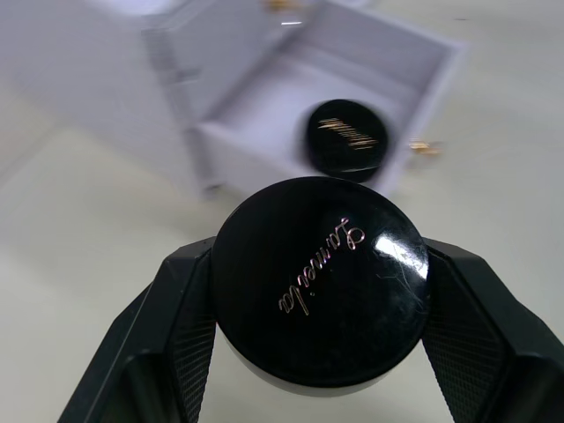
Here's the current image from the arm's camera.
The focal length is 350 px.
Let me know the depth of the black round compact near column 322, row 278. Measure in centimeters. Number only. 7
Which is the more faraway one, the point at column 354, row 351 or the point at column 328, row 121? point at column 328, row 121
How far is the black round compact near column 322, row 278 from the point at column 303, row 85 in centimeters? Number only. 19
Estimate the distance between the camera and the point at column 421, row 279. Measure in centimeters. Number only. 7
